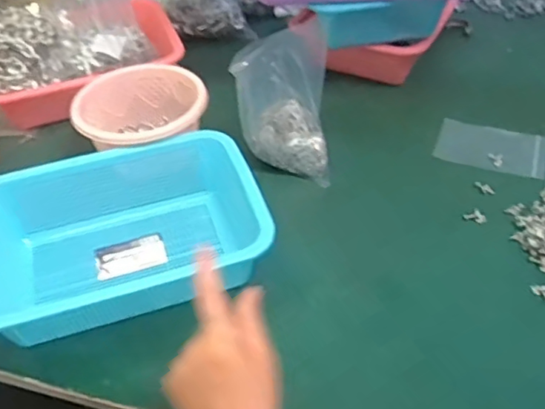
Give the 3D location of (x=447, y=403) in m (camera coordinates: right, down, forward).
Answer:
(0.157, 0.178, 0.511)

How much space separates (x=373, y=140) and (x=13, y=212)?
409 mm

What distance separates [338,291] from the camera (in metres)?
0.548

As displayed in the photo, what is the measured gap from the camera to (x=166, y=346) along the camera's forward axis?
47.3 centimetres

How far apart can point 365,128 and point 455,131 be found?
0.365 feet

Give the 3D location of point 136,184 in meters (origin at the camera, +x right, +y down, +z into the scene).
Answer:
(-0.145, -0.021, 0.590)

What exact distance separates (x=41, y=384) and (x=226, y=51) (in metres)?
0.601

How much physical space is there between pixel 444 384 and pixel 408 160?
0.860ft

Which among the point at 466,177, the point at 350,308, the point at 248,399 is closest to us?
the point at 248,399

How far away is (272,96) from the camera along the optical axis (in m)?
0.606

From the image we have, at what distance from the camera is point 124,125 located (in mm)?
684

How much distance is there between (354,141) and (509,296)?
24.9cm

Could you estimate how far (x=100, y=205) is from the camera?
0.583 metres

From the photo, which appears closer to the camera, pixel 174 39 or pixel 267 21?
pixel 174 39

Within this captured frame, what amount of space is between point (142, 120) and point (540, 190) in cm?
46.9

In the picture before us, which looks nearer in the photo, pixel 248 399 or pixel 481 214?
pixel 248 399

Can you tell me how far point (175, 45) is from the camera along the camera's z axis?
29.11 inches

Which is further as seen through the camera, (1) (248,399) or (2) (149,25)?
(2) (149,25)

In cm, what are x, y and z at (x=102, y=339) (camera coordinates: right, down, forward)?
(-14.6, 11.6, 48.1)

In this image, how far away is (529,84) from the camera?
2.714 ft

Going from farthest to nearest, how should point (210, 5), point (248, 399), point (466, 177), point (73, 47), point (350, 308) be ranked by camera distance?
point (210, 5)
point (73, 47)
point (466, 177)
point (350, 308)
point (248, 399)

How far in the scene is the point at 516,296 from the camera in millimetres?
513

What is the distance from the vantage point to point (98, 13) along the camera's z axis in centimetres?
67.4
